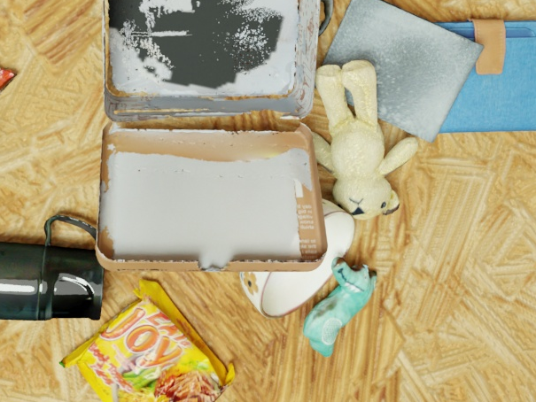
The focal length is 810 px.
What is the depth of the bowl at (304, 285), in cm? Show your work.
Edge pixels: (253, 304), (352, 217)
Real span: about 11.5 cm
Span in pixels = sqrt((352 - 253)^2 + (304 - 217)^2) = 132 px
Distance from the camera = focal length * real span / span in pixels = 810 * 11.5 / 132 = 70.6 cm
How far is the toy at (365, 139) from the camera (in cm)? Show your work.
Edge pixels: (330, 65), (391, 213)
Real span: about 13.9 cm
Span in pixels = sqrt((391 - 330)^2 + (213 - 65)^2) = 160 px
Distance from the camera = focal length * real span / span in pixels = 810 * 13.9 / 160 = 70.4 cm
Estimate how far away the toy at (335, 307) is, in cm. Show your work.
Edge pixels: (364, 264), (317, 352)
Real span: about 9.0 cm
Span in pixels = sqrt((364 - 317)^2 + (352 - 264)^2) = 100 px
Distance from the camera = focal length * real span / span in pixels = 810 * 9.0 / 100 = 72.9 cm
